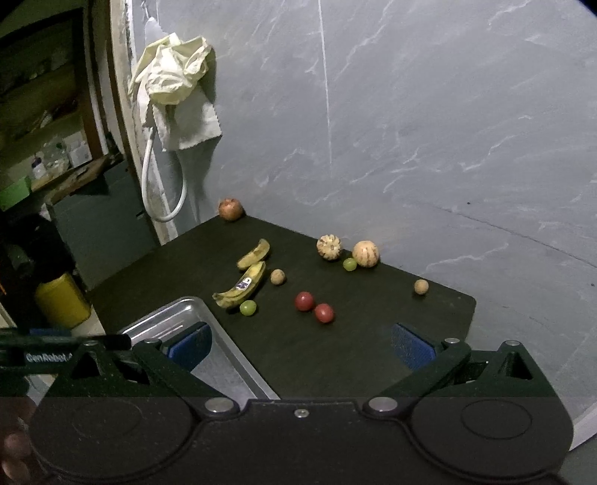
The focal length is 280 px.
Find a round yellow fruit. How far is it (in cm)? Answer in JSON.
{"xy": [365, 251], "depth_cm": 52.1}
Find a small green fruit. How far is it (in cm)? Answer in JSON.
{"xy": [247, 307], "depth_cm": 45.4}
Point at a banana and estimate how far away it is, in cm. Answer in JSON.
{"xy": [231, 299], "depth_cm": 45.2}
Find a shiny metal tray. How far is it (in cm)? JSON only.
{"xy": [224, 369], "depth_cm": 37.4}
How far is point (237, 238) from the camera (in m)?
0.67
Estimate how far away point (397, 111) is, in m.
0.38
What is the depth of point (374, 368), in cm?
36.1
